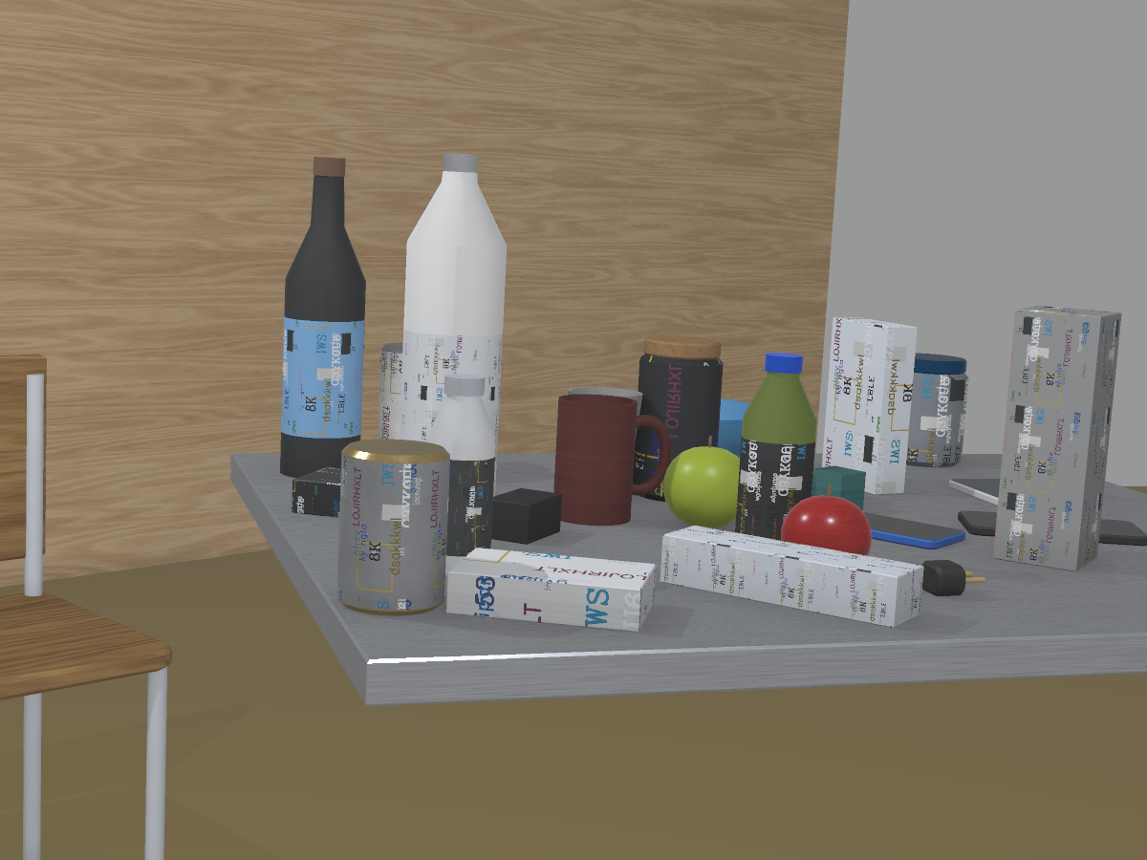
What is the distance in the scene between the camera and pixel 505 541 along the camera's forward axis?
1.434m

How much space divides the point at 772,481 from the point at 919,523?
0.784 ft

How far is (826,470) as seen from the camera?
164.0 centimetres

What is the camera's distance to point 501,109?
5669 mm

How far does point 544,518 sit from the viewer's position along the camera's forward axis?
4.754ft

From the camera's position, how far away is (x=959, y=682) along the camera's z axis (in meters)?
4.261

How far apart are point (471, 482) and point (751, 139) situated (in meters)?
5.427

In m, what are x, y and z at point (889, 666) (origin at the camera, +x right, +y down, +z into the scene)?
(0.214, 0.160, 1.188)

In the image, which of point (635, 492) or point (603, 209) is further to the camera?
point (603, 209)

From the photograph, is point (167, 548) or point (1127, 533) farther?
point (167, 548)

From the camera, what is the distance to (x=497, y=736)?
368.5 centimetres

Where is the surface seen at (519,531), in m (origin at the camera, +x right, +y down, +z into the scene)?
(-0.044, 0.083, 1.427)

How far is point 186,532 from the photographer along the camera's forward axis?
16.612 feet

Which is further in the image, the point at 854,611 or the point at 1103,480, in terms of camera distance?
the point at 1103,480

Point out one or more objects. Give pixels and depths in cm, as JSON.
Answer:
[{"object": "bottle", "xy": [322, 335], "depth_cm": 163.6}]

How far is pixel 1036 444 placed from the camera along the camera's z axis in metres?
1.438

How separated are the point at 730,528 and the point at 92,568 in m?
3.654

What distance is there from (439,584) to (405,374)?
0.384 m
